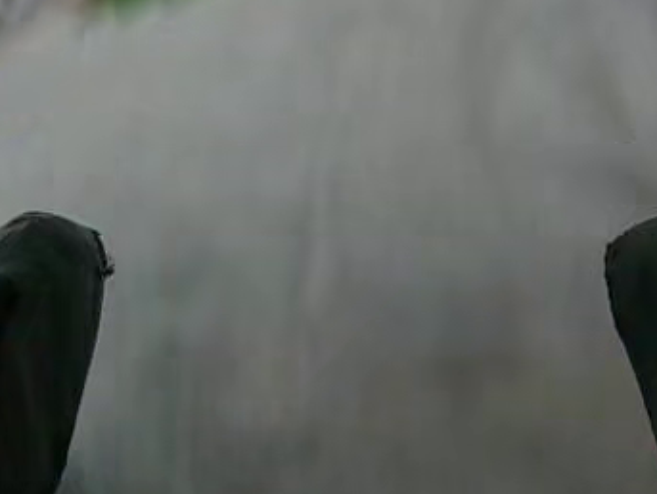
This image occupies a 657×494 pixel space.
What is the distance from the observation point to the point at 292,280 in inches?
6.98

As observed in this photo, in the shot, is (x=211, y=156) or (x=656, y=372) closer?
(x=656, y=372)

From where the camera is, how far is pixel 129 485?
0.19 metres

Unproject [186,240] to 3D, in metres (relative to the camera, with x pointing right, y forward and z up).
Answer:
(-0.033, 0.180, 0.002)

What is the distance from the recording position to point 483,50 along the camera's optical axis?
189 mm

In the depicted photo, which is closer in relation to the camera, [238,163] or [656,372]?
[656,372]

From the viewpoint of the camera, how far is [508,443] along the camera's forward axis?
179mm

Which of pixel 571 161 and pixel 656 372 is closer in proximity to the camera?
pixel 656 372

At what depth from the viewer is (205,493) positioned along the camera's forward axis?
0.627 feet

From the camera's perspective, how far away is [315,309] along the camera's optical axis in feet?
0.58

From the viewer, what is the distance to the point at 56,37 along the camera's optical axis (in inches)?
8.32

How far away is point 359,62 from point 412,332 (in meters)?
0.07

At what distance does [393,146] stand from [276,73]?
3.6 centimetres

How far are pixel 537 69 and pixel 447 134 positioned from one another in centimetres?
2.9

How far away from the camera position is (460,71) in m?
0.19

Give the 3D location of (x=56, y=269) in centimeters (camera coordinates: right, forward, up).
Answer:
(-3.0, 8.5, -0.2)

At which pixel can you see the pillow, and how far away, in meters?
[453,226], 0.175 meters
